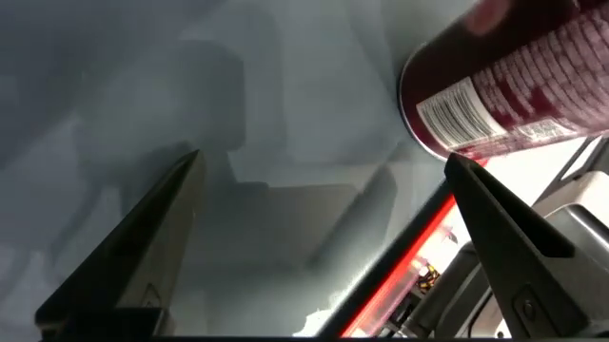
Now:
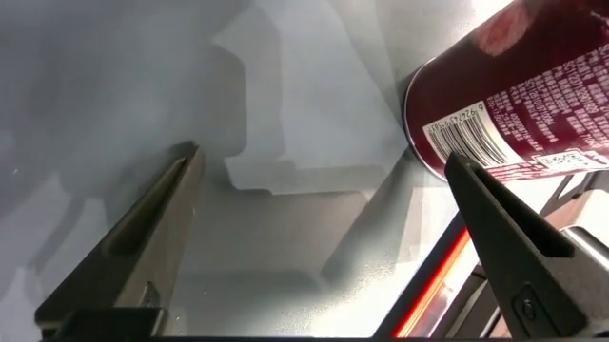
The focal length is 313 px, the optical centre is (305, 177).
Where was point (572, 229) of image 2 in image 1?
[571, 208]
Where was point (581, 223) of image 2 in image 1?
[582, 202]
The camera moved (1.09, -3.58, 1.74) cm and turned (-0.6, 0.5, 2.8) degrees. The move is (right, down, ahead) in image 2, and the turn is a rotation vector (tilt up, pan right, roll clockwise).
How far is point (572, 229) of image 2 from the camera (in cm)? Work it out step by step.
Match in image 1: (571, 208)
Lens distortion: small
With the camera's turn undone = (571, 208) rotated by (0.6, -0.5, -2.8) degrees = (567, 192)
Parallax in y = 192 - 229 = -37 px
Pixels from centre = 192 - 177 = 15 px
Depth = (focal length * move down - pixels from centre * move ahead) / parallax = (313 * (-3.58) - 15 * 1.74) / (-37) = (-1120.54 - 26.1) / (-37) = -1146.64 / (-37) = 31.0 cm
